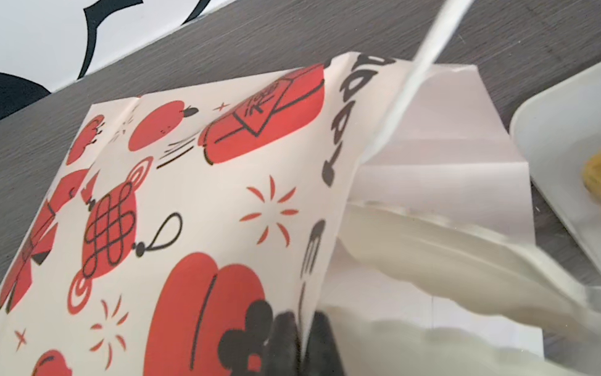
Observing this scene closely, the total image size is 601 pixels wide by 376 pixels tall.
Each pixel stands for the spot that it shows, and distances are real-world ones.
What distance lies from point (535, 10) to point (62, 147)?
1.568 feet

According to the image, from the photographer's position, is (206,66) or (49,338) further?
(206,66)

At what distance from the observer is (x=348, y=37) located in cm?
38.5

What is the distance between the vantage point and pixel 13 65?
46.4 centimetres

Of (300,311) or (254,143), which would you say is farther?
(254,143)

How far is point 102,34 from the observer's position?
18.43 inches

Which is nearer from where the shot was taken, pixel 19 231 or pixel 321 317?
pixel 321 317

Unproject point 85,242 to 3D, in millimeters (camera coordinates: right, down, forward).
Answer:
(-94, 21, 187)

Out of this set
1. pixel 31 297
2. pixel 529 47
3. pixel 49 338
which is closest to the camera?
pixel 49 338

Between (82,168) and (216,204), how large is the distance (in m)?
0.140

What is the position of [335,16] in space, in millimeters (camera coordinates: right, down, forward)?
(37, -163, 399)

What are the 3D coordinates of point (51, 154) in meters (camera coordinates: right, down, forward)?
(-0.264, -0.036, 0.436)

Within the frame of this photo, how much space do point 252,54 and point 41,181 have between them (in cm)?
24.9

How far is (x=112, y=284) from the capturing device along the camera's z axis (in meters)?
0.164

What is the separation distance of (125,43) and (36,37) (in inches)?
3.72

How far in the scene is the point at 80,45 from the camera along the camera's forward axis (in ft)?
1.545

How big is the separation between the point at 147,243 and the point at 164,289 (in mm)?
21

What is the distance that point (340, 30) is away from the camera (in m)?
0.391

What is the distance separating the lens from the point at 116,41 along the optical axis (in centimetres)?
47.9

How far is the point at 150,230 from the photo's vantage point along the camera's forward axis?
0.162 m

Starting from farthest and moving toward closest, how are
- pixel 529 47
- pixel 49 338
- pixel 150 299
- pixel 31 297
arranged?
pixel 529 47 → pixel 31 297 → pixel 49 338 → pixel 150 299

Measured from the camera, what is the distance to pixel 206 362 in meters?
0.129

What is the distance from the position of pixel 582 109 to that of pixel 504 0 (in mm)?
119
